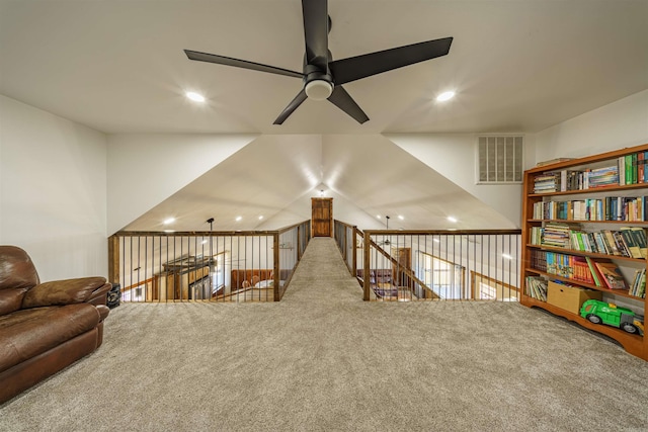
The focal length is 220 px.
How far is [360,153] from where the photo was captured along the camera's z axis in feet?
14.6

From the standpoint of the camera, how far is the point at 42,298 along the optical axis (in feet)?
6.28

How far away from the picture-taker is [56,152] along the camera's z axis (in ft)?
8.65

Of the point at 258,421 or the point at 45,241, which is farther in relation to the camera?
the point at 45,241

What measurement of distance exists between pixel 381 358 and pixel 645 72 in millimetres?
3263

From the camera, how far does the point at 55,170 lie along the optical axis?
2631mm

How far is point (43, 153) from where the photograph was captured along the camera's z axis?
8.25ft

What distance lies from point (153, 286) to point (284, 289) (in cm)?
445

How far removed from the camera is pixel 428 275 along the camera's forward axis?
897 centimetres

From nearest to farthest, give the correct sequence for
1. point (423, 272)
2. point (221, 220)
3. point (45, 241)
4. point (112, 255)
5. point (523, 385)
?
1. point (523, 385)
2. point (45, 241)
3. point (112, 255)
4. point (221, 220)
5. point (423, 272)

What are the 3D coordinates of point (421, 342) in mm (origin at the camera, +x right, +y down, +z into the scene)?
(912, 1181, 2090)

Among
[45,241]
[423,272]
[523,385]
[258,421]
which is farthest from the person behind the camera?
[423,272]

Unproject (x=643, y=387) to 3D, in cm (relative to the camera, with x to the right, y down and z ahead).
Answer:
(225, 121, 158)

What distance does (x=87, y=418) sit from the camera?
1327 millimetres

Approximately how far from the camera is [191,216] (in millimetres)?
4953

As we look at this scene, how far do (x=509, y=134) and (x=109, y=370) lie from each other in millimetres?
5091

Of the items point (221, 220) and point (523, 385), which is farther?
point (221, 220)

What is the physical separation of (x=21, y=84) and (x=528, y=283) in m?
5.81

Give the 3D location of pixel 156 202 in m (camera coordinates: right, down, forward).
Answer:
(-2.43, -0.19, 3.24)

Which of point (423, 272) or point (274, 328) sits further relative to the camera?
point (423, 272)

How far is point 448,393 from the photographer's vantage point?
4.97 feet

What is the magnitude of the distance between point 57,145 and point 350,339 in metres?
3.99

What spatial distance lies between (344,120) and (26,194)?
358cm
